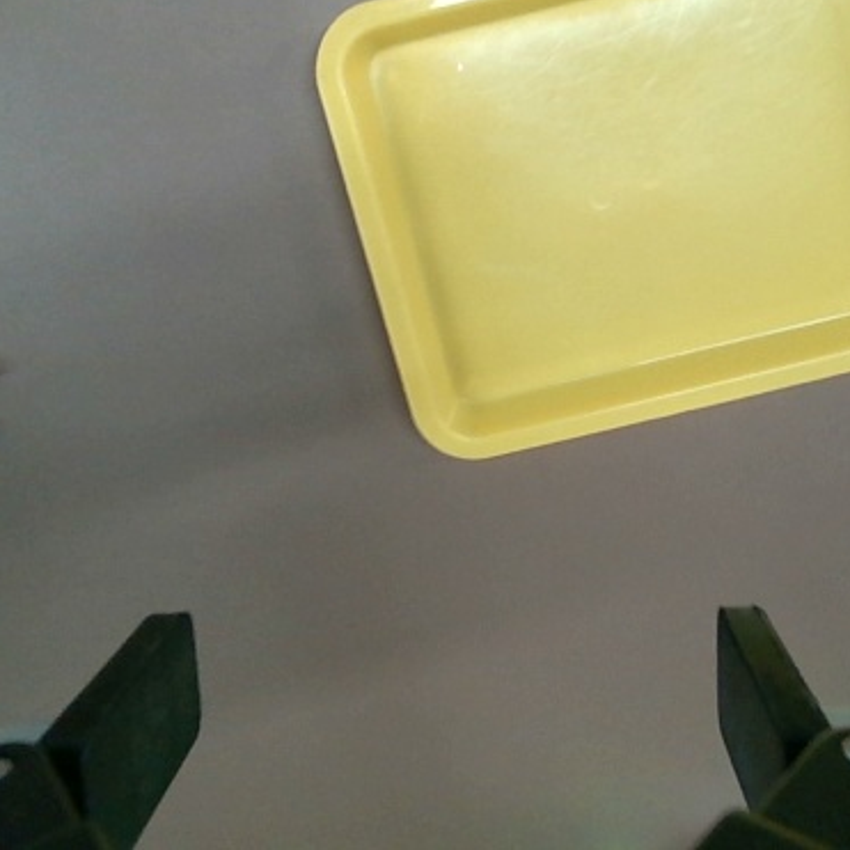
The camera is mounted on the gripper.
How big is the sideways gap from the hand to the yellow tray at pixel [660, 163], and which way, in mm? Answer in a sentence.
Measured left/right from the fingertips, the yellow tray at pixel [660, 163] sits 97 mm to the right.

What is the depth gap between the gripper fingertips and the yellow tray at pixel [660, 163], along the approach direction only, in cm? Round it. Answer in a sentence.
Measured along the approach axis, the fingertips are short of the yellow tray at pixel [660, 163] by 36 cm.

